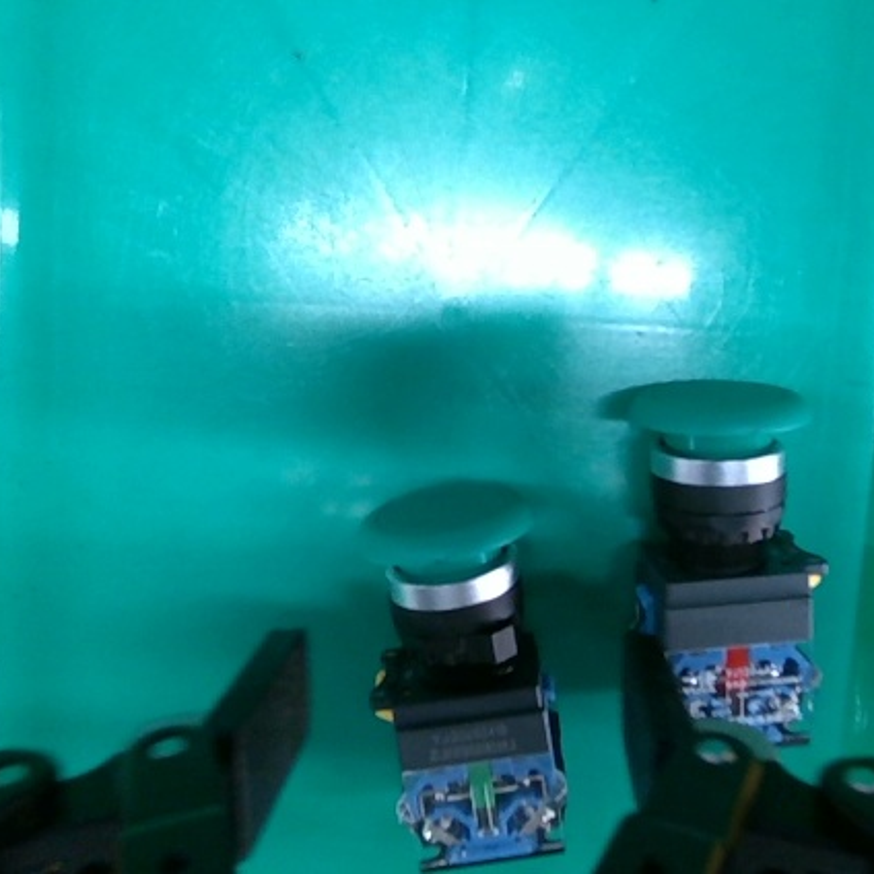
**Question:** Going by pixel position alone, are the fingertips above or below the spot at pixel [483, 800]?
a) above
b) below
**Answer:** a)

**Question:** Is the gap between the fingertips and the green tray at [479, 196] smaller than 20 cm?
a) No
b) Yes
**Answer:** b)

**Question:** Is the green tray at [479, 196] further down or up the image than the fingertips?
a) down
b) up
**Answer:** b)

